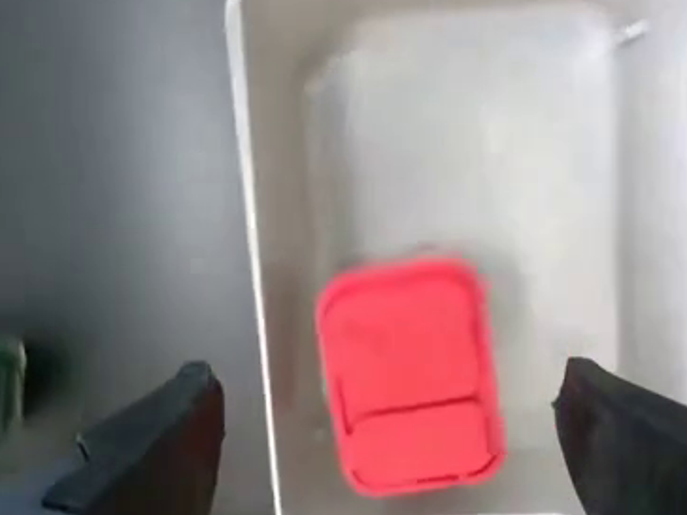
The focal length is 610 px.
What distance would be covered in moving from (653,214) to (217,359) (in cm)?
18.6

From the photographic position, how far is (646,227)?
23.2 centimetres

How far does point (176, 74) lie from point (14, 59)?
2.74 inches

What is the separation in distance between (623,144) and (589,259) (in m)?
0.046

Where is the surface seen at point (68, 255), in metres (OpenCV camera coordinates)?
(-0.121, -0.001, 0.267)

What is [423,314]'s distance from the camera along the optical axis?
0.545 ft

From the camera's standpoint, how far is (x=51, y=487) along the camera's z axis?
6.0 centimetres

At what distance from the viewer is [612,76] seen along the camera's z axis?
240 millimetres

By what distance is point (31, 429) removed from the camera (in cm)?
27.5

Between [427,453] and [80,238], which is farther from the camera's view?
[80,238]

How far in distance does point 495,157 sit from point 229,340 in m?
0.136

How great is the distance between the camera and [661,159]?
0.227 m

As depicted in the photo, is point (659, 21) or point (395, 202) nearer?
point (659, 21)

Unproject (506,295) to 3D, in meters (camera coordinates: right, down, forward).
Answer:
(0.066, 0.015, 0.248)

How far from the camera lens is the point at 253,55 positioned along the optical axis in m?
0.198

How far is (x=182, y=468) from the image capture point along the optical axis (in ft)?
0.263

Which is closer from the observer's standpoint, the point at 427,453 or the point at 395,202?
the point at 427,453
